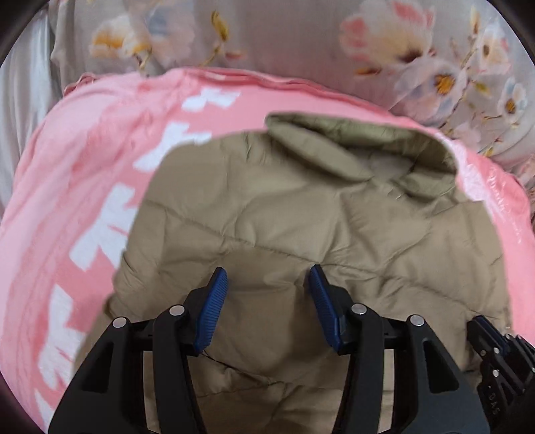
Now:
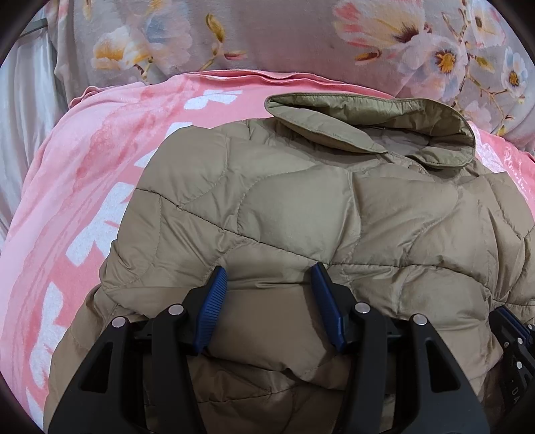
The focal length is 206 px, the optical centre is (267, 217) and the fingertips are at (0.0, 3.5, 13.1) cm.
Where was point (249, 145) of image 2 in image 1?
[247, 163]
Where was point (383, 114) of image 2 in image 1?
[373, 140]
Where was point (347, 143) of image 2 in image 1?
[337, 171]
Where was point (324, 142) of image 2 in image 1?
[317, 165]
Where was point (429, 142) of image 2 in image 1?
[414, 165]
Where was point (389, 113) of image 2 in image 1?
[379, 139]
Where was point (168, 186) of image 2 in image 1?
[172, 200]
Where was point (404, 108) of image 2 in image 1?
[394, 136]
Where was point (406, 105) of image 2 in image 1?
[397, 134]
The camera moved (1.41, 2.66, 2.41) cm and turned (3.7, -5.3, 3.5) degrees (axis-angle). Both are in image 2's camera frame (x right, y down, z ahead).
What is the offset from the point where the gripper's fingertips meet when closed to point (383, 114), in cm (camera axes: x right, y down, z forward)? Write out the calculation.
In image 1: (373, 140)
Lens distortion: too large to triangulate
Estimated depth ≈ 18.8 cm
Right of the camera ≈ 13.4 cm
Down from the camera ≈ -11.8 cm
From the fingertips = (right, down, depth) − fingertips = (13.4, -11.8, 18.8) − (0.0, 3.5, 13.1) = (13.4, -15.3, 5.7) cm
Between the fingers? no
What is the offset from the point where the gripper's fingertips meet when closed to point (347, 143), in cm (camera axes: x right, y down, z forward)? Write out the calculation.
In image 1: (337, 171)
Lens distortion: too large to triangulate
Estimated depth ≈ 16.7 cm
Right of the camera ≈ 7.3 cm
Down from the camera ≈ -6.6 cm
From the fingertips = (right, down, depth) − fingertips = (7.3, -6.6, 16.7) − (0.0, 3.5, 13.1) = (7.3, -10.1, 3.6) cm
Between the fingers? no
